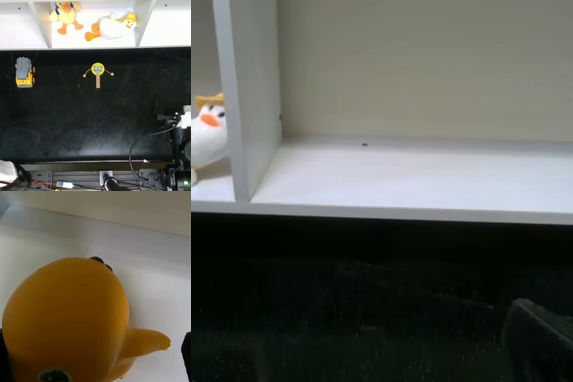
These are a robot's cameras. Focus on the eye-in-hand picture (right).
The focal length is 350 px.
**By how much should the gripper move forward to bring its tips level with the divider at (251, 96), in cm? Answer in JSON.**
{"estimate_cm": 24.2}

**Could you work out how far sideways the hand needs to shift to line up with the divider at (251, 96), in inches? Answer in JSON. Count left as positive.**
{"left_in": 3.3}

